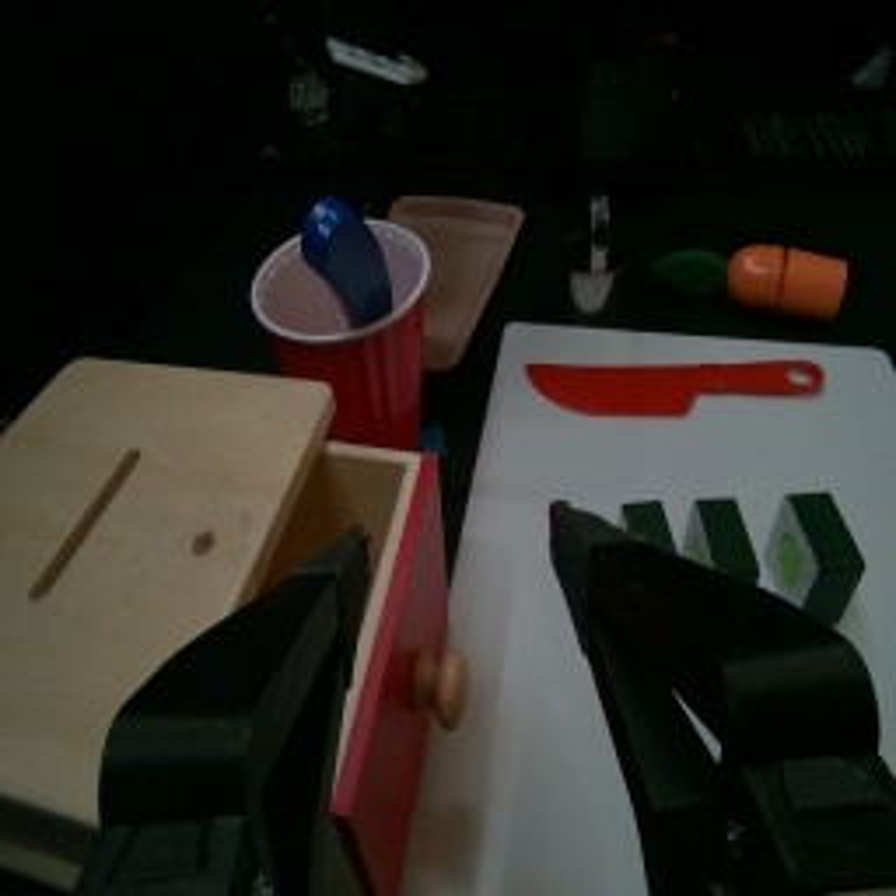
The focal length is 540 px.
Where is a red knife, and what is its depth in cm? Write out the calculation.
Pixel: (638, 390)
Edge pixels: (541, 391), (821, 386)
Span in pixels = √((821 - 541)² + (391 - 386)²) = 280 px
Real span ≈ 17.8 cm
Depth = focal length × real span / span in pixels = 540 × 17.8 / 280 = 34.3 cm
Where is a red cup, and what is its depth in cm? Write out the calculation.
Pixel: (376, 376)
Edge pixels: (264, 328), (421, 337)
Span in pixels = √((421 - 264)² + (337 - 328)²) = 157 px
Real span ≈ 8.0 cm
Depth = focal length × real span / span in pixels = 540 × 8.0 / 157 = 27.5 cm
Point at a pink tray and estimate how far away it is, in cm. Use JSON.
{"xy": [467, 239], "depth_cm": 51.2}
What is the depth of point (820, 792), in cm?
6.9
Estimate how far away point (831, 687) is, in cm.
7.2
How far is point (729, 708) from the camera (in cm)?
7.3
